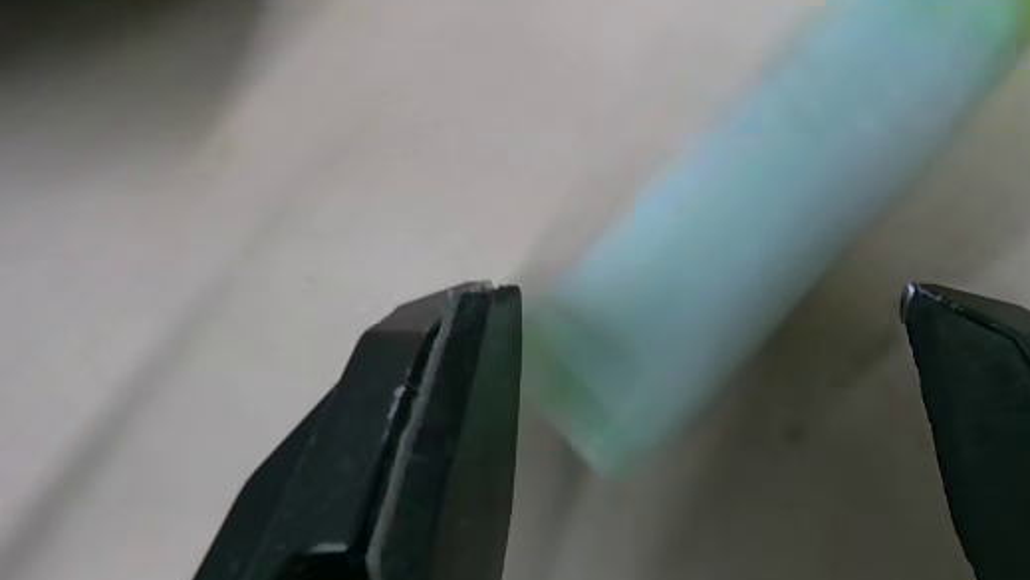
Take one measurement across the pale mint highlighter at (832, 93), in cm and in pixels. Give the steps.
Real size: about 2.3 cm
Endpoints: (786, 49), (916, 174)
Size in pixels = sqrt((916 - 786)^2 + (174 - 49)^2) = 180 px
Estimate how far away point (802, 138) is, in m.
0.092
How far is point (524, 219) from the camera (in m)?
0.108
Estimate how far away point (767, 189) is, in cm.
9.1
